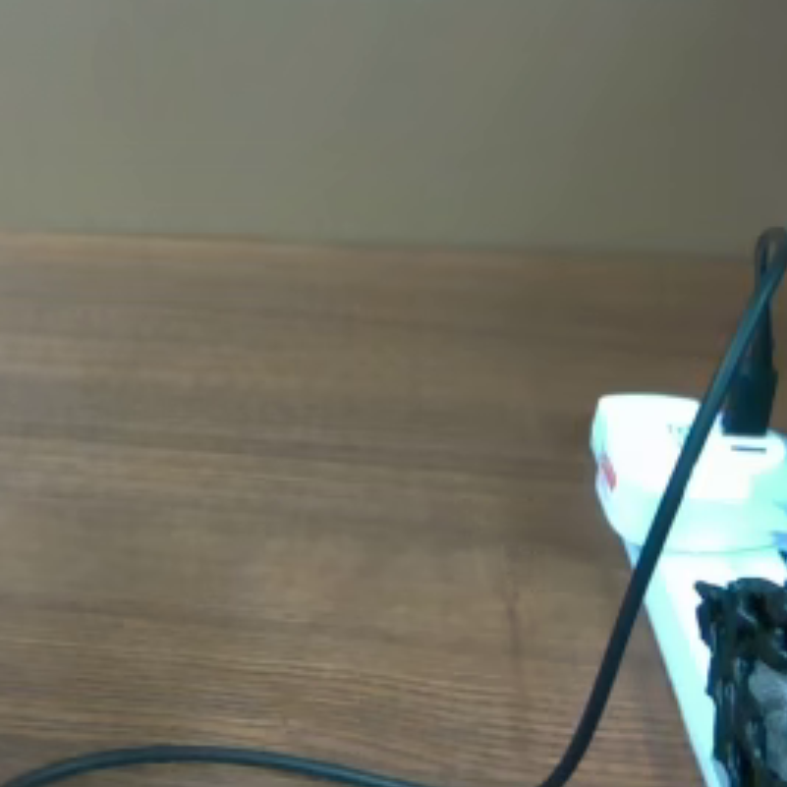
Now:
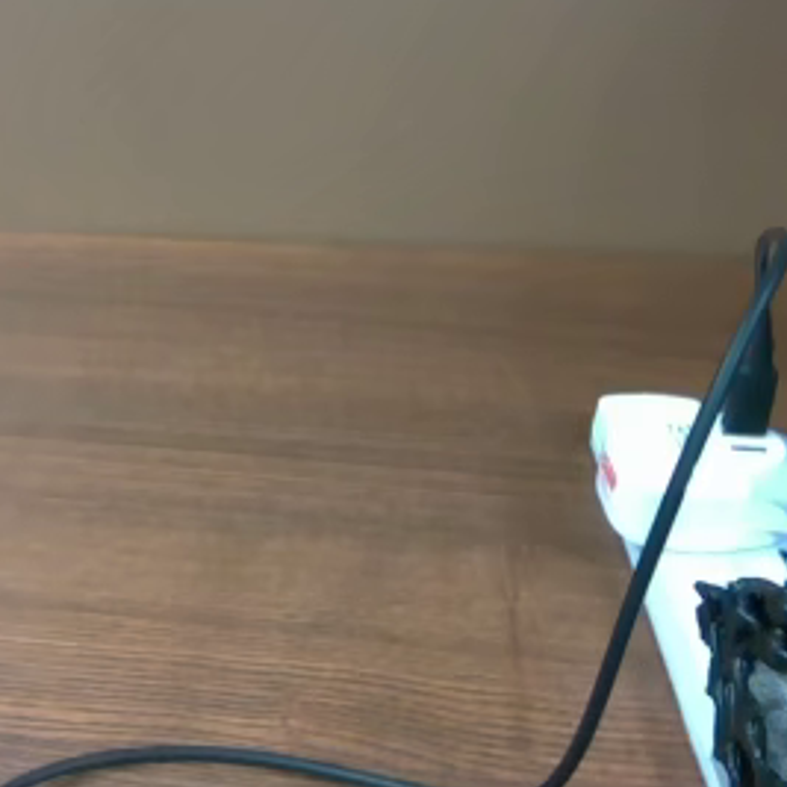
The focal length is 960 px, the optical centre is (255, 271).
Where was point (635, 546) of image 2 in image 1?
[634, 546]
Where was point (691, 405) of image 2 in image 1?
[690, 405]
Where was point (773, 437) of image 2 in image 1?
[773, 438]
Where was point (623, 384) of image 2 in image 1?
[622, 385]
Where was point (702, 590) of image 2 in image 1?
[702, 590]
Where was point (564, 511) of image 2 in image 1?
[564, 511]
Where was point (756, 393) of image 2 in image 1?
[755, 394]
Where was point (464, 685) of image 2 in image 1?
[464, 685]
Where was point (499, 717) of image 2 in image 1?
[498, 718]
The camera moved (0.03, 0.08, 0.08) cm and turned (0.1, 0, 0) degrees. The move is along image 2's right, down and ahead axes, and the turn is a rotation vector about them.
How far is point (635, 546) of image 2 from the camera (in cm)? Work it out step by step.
Same point in image 1: (634, 546)
Lens distortion: small
With the camera's turn undone = (634, 546) rotated by (-0.1, 0, 0) degrees = (634, 548)
Shift in y = 548 - 546 = 2 px, too small to triangulate
Depth by eye ≈ 36.9 cm
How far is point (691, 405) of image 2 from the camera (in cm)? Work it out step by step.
Same point in image 1: (690, 405)
Lens distortion: small
With the camera's turn undone = (690, 405) rotated by (-0.1, 0, 0) degrees = (690, 407)
Shift in y = 407 - 405 = 2 px, too small to triangulate
Depth by eye ≈ 41.9 cm
